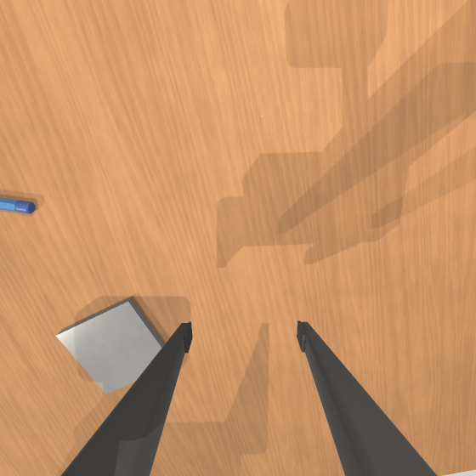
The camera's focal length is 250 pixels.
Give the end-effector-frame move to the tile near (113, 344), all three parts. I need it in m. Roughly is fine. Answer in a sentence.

Shift 0.12m to the left, 0.06m down and 0.06m forward.

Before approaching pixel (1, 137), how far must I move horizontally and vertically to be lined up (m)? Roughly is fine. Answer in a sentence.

I'd say 0.18m to the left and 0.12m up.

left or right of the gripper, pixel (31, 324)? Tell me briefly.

Confirmed: left.

